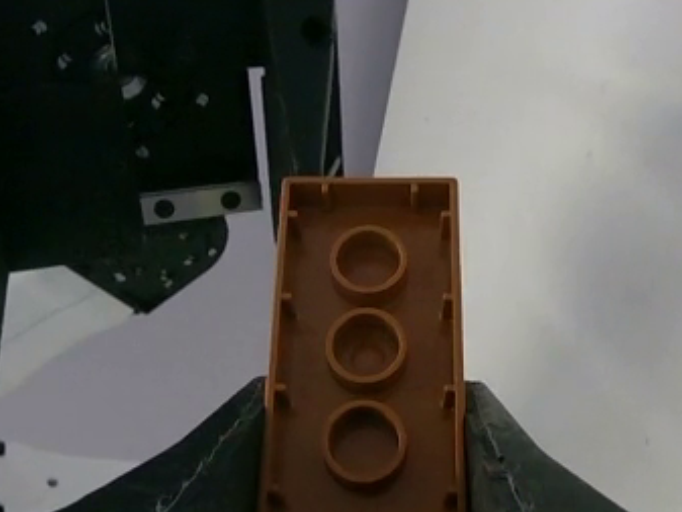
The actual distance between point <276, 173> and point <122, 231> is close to 0.06 m.
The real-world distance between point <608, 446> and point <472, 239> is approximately 0.20 m.
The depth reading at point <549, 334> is 0.49 m.
